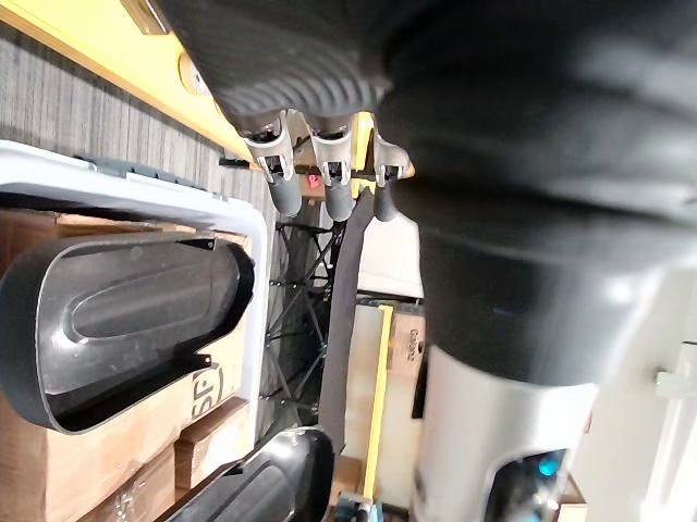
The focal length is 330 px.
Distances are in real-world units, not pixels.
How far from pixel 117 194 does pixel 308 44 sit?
30.4cm

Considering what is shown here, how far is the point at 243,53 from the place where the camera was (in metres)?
0.07

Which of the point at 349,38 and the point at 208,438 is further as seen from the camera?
the point at 208,438

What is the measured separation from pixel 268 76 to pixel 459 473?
9.2 centimetres

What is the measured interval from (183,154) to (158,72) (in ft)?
1.53

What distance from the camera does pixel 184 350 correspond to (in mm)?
360

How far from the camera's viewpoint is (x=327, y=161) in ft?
0.49

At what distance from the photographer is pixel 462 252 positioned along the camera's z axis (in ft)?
0.18

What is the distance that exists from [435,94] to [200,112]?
0.85 m

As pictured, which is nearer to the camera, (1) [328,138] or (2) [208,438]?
(1) [328,138]

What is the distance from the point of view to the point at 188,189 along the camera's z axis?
0.40 meters

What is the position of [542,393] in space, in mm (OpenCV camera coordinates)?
(29, 19, 52)

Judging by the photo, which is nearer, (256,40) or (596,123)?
(596,123)

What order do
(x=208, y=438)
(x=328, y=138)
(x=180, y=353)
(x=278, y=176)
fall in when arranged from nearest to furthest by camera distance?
(x=328, y=138), (x=278, y=176), (x=180, y=353), (x=208, y=438)

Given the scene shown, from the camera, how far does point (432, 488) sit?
62mm

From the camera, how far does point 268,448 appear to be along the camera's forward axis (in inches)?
16.07

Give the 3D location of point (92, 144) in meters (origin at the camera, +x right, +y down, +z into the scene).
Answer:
(-0.603, -0.287, 0.741)

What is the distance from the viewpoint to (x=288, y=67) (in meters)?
0.07

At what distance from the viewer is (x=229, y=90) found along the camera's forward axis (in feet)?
0.28

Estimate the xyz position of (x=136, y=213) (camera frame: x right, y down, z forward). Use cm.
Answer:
(-22.5, -5.8, 33.4)

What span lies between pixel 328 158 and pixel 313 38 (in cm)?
8.4

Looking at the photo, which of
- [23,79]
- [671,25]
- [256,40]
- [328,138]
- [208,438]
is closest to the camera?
[671,25]
